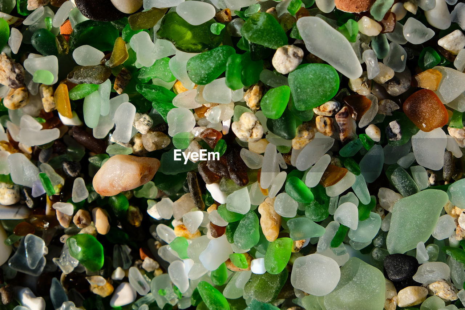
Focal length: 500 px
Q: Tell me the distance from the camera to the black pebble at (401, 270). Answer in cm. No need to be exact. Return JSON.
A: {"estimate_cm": 14}
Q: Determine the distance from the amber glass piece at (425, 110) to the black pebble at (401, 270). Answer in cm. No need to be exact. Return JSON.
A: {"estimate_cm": 4}
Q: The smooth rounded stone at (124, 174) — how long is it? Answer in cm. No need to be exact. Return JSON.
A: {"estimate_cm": 2}
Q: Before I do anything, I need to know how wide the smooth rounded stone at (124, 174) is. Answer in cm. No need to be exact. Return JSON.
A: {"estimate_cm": 1}
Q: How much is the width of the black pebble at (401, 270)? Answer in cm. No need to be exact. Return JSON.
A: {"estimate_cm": 1}
